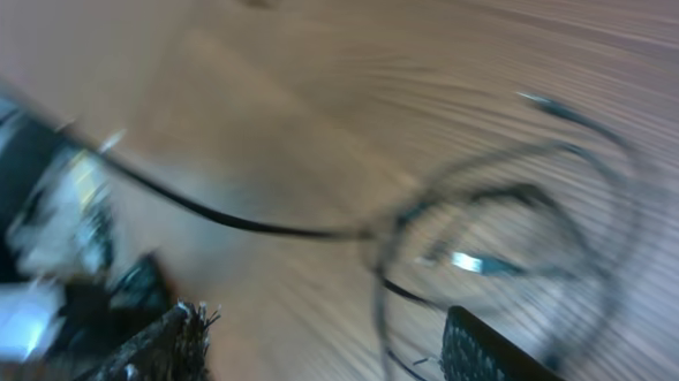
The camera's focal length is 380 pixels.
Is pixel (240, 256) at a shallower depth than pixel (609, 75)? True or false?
false
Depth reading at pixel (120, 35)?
approximately 79.9 cm
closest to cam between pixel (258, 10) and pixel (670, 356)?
pixel (670, 356)
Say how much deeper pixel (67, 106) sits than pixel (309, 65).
approximately 23.0 cm
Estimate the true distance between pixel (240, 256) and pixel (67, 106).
approximately 61.1 cm
